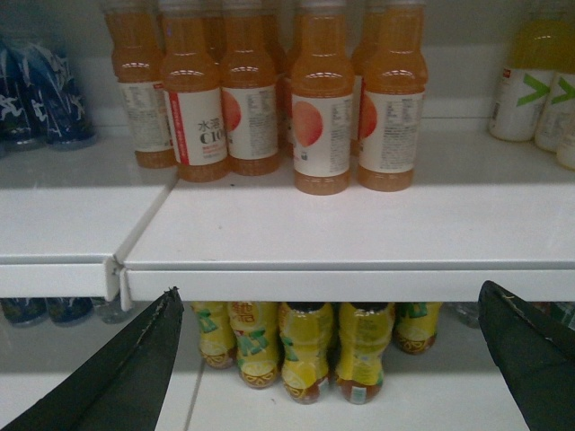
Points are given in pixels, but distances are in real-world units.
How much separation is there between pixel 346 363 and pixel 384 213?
21.6cm

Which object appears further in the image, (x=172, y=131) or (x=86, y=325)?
(x=86, y=325)

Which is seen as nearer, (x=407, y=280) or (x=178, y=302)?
(x=178, y=302)

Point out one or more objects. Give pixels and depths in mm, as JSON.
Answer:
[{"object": "orange drink bottles", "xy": [319, 118], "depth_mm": 350}]

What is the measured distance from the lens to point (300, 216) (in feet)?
1.179

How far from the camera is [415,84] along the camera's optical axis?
1.127 ft

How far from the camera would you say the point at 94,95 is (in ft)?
1.789

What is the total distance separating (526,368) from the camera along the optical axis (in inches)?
3.25

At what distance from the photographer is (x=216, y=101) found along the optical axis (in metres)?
0.395

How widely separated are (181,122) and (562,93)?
471 mm

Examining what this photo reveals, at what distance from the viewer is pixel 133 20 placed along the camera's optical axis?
390 mm

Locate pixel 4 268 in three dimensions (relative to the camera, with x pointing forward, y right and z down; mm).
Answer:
(291, -236, 35)

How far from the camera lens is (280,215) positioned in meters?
0.364

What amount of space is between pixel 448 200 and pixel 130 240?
31.9 centimetres

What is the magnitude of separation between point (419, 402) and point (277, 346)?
21.2cm

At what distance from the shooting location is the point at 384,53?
13.57 inches

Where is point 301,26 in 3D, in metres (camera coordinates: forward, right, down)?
(0.330, 0.006, -0.183)

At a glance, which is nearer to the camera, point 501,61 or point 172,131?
point 172,131
